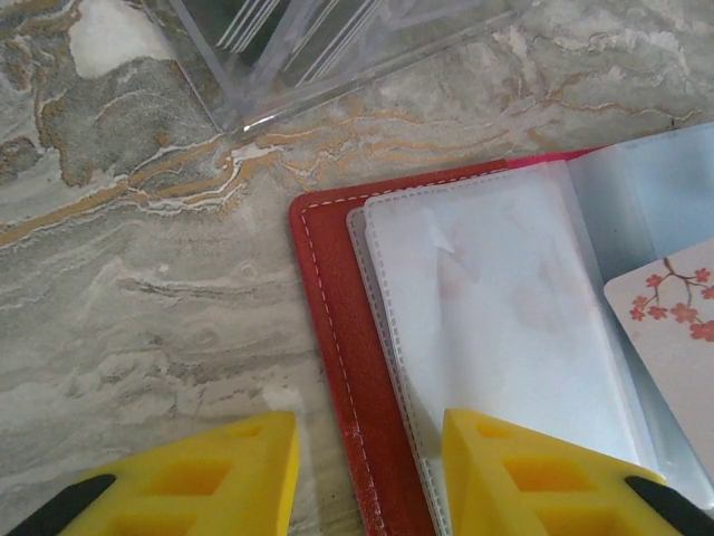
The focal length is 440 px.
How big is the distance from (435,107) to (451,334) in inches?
2.37

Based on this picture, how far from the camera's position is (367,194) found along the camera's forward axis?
10.3cm

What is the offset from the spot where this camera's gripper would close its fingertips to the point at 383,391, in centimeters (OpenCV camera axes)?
(0.3, -0.8, 0.3)

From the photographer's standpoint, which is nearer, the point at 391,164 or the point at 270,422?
the point at 270,422

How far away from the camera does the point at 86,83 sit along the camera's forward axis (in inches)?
3.61

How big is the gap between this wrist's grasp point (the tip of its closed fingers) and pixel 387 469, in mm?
10

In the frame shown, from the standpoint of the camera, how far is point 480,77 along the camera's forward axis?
121mm

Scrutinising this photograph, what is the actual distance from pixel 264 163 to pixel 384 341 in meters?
0.049

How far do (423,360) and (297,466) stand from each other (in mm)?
35

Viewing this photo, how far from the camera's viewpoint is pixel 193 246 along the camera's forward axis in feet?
0.308

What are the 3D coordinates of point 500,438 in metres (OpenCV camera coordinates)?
(0.024, 0.029, 0.075)

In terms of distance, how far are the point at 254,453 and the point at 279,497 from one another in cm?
1.5

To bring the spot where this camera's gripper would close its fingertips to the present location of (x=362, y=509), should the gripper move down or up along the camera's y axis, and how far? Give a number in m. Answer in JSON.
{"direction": "down", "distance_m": 0.018}

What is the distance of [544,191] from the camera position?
11.3 cm

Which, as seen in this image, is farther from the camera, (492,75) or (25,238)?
(492,75)

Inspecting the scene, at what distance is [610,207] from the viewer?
11.3cm

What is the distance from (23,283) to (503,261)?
10.2 cm

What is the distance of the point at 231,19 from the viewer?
3.52 inches

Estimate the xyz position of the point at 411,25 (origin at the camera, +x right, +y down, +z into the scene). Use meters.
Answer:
(0.013, -0.065, 0.117)

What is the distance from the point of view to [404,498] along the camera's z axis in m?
0.096

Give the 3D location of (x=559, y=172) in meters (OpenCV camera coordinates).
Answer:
(0.053, -0.026, 0.117)

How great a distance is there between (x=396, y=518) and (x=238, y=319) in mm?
56

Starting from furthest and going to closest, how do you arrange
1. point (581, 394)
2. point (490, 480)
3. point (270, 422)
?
point (581, 394) → point (270, 422) → point (490, 480)

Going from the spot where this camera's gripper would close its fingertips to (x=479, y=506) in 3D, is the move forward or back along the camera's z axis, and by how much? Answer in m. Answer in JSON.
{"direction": "back", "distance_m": 0.028}

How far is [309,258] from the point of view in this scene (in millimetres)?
98

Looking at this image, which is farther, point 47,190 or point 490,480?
point 47,190

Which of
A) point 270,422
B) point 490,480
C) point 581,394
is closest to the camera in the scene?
point 490,480
